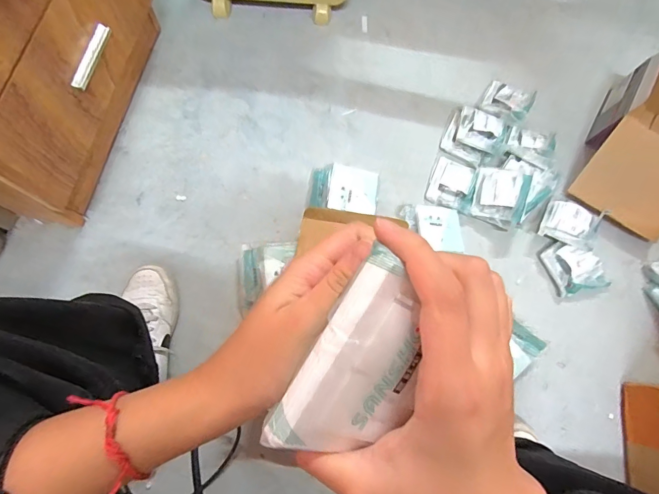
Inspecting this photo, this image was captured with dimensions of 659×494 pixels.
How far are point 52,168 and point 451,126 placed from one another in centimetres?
66.3

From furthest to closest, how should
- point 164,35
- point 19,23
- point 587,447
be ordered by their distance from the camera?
point 164,35
point 587,447
point 19,23

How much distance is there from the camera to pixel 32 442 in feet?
0.506

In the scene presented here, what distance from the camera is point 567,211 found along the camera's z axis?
0.656 metres

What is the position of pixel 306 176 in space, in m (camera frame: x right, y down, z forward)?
(-0.043, -0.132, 0.699)

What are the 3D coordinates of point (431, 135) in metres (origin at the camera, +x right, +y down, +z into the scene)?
(0.198, -0.216, 0.728)

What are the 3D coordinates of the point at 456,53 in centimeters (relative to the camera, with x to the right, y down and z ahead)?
(26.6, -40.7, 78.8)

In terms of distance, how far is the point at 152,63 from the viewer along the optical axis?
2.380ft

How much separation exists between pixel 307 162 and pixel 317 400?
23.85 inches

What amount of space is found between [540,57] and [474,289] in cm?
83.7

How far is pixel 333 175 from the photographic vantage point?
2.183ft

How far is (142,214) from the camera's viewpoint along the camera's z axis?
2.146 feet

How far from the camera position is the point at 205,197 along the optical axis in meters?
0.669

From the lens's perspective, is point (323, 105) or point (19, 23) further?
point (323, 105)

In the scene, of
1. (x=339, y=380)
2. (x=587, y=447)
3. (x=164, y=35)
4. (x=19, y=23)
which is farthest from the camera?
(x=164, y=35)

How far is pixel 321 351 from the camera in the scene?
0.139 meters

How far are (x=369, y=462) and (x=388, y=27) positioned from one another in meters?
0.834

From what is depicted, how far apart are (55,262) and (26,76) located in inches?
11.54

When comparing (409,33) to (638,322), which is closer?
(638,322)

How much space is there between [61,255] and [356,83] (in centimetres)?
60.6

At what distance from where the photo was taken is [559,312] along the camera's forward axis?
661mm

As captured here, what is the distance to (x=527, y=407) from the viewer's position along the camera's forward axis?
0.621 meters

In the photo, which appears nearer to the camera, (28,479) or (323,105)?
(28,479)
